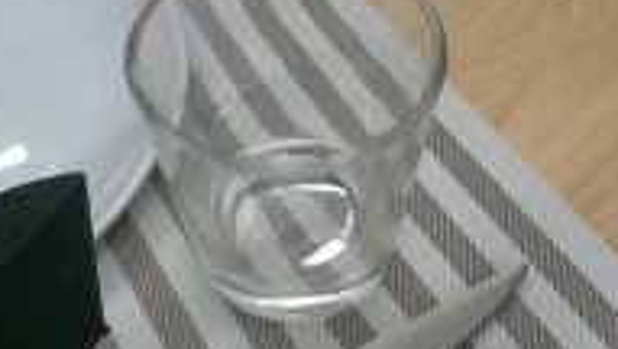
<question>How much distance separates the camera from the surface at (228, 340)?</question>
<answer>8.3 inches.</answer>
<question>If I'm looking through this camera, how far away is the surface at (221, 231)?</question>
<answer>Depth: 6.8 inches.</answer>
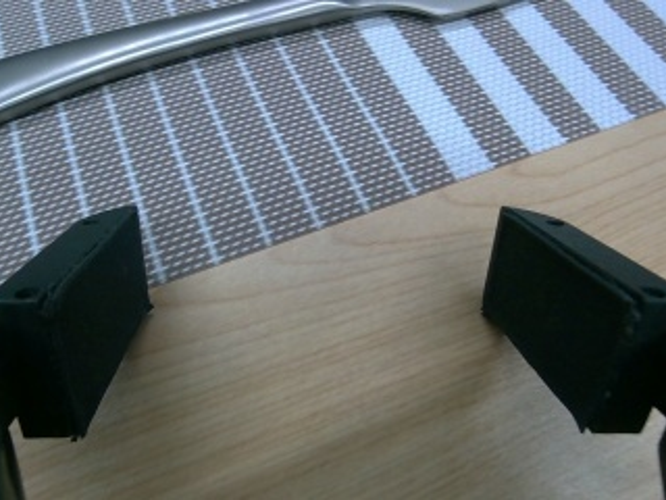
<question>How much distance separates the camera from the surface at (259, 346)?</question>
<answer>3.8 inches.</answer>
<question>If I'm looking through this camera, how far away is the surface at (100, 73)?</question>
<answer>Depth: 4.6 inches.</answer>
